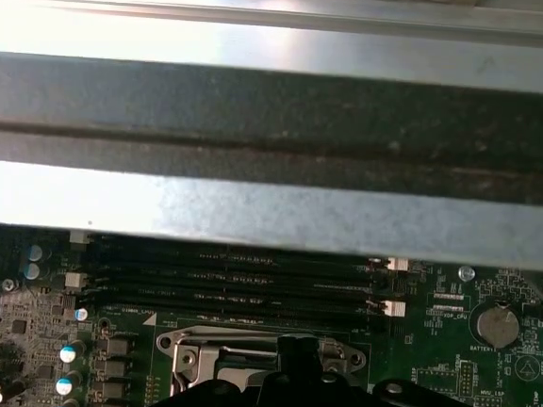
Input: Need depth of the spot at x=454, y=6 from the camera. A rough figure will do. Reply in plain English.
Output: The camera is separated from the spot at x=454, y=6 by 22 centimetres.
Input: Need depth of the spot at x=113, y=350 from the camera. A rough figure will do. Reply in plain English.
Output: The camera is separated from the spot at x=113, y=350 by 18 centimetres.
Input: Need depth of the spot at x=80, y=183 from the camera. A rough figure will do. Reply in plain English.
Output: The camera is separated from the spot at x=80, y=183 by 4 centimetres.
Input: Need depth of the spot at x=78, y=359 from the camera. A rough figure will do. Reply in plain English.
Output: The camera is separated from the spot at x=78, y=359 by 18 centimetres.
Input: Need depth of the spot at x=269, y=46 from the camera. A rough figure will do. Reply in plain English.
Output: The camera is separated from the spot at x=269, y=46 by 22 centimetres.
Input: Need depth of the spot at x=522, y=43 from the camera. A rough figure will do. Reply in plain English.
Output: The camera is separated from the spot at x=522, y=43 by 22 centimetres.
